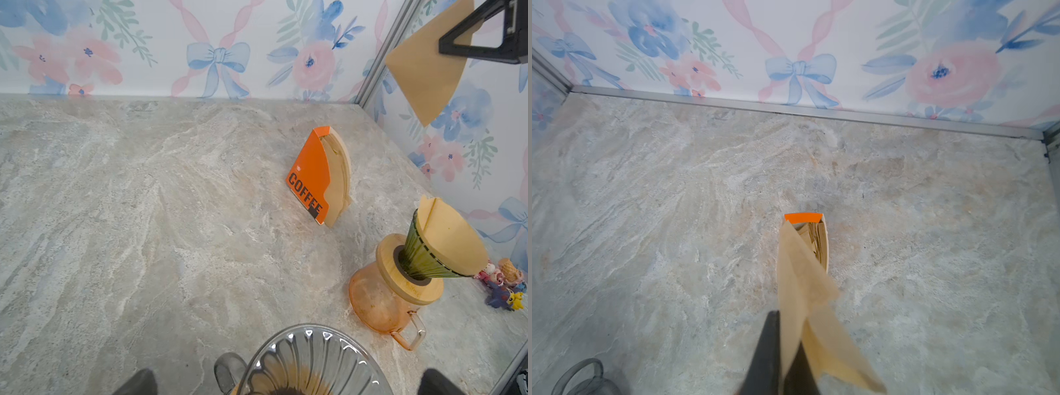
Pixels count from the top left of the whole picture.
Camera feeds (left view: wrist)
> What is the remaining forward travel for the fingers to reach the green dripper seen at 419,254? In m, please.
0.215 m
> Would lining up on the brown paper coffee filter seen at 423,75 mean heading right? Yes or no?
yes
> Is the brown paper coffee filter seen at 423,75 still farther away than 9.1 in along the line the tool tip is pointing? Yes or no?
yes
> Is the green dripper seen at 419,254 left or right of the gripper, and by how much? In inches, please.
right: 6.2 in
